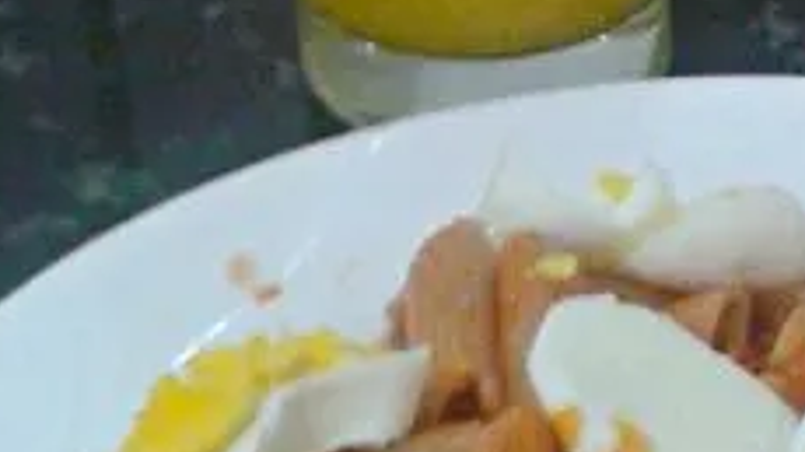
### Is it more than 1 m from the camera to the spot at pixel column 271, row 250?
no

